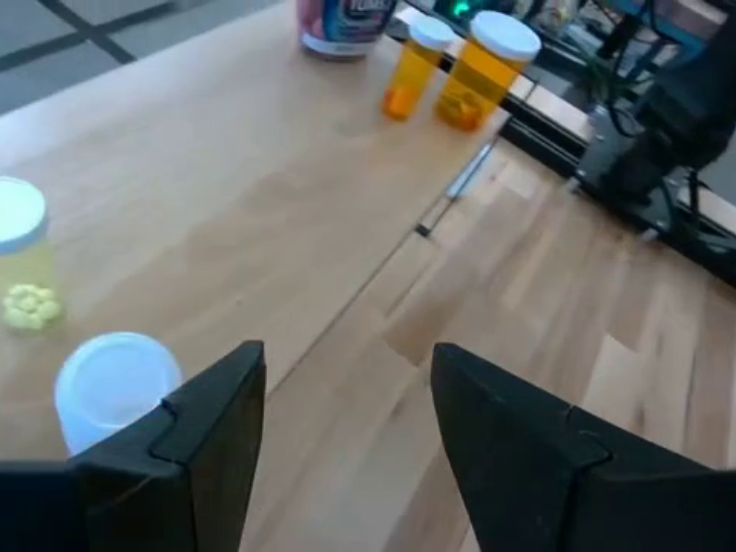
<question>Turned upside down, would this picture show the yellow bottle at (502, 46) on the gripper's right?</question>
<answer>no</answer>
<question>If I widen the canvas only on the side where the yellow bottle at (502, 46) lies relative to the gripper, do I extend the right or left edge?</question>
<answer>right</answer>
